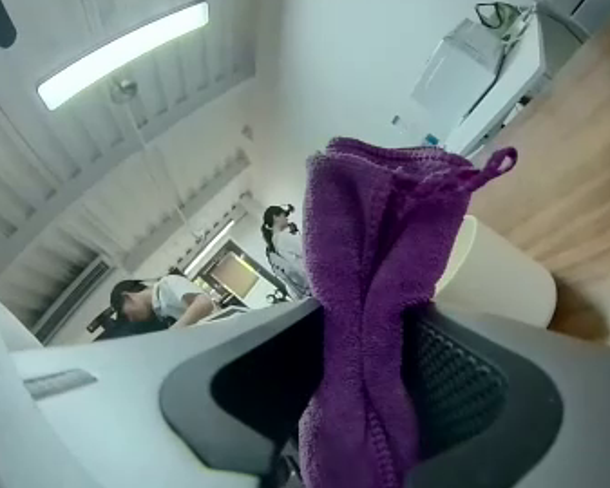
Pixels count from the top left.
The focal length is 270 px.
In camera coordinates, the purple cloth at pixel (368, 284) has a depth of 3.9 inches.
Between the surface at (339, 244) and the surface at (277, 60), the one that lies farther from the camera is the surface at (277, 60).
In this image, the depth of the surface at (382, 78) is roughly 74.0 inches.
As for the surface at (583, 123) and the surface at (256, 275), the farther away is the surface at (256, 275).
